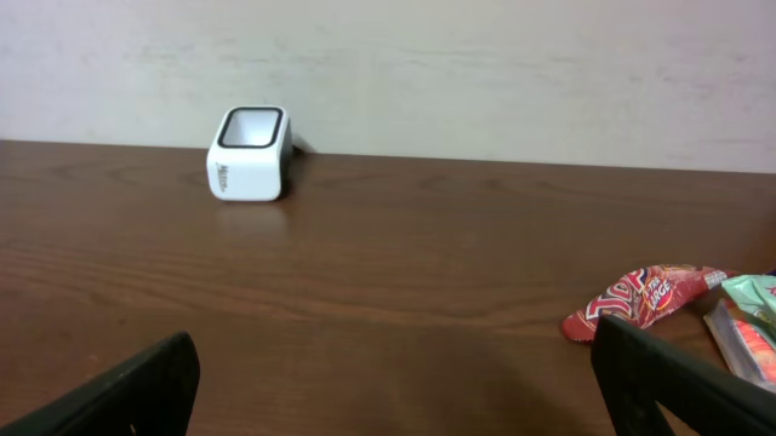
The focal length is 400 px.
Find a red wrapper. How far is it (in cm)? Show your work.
Pixel: (658, 288)
Edge pixels: (631, 273), (658, 318)
Size in pixels = √((658 − 631)² + (318 − 273)²) = 52 px
Real size ≈ 4.0 cm
Distance = focal length × real size ÷ size in pixels = 400 × 4.0 ÷ 52 = 30.8 cm
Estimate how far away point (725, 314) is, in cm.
30.1
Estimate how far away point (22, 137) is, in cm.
66.5
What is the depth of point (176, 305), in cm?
33.6
